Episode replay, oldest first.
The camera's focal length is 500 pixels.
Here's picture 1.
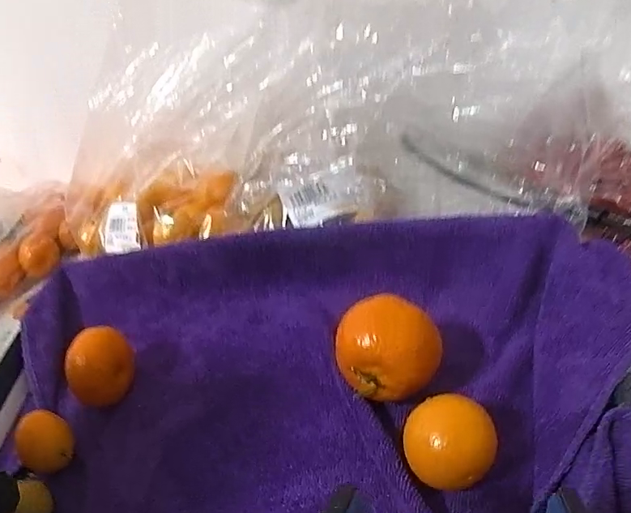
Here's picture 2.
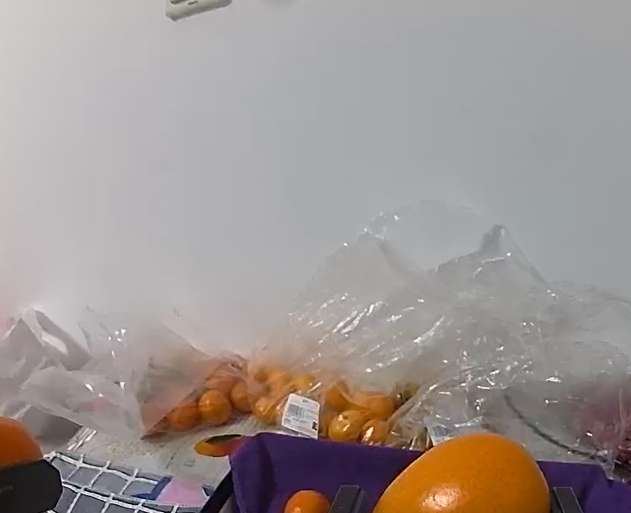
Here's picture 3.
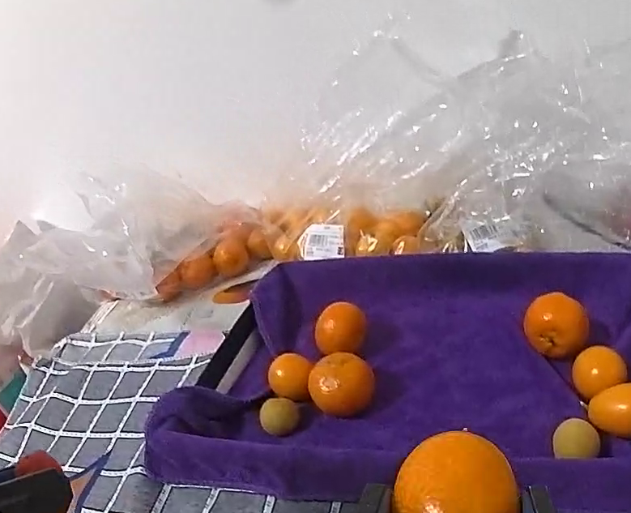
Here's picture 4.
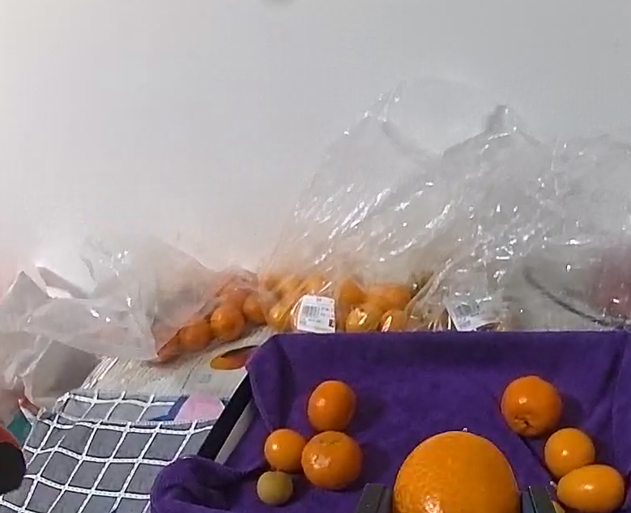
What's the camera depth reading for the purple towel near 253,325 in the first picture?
26.6cm
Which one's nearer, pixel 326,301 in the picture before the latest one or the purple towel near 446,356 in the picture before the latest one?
the purple towel near 446,356 in the picture before the latest one
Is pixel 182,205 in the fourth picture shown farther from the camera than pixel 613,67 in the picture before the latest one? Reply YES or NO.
YES
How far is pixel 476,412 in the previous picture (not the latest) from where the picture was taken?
27.9cm
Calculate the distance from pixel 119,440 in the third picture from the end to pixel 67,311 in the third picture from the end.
29.2cm
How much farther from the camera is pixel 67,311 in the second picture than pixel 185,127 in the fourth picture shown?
15.5cm
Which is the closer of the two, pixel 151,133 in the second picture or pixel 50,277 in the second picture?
pixel 151,133 in the second picture
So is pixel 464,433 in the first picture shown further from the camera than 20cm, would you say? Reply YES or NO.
NO
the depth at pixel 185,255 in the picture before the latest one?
49.0cm
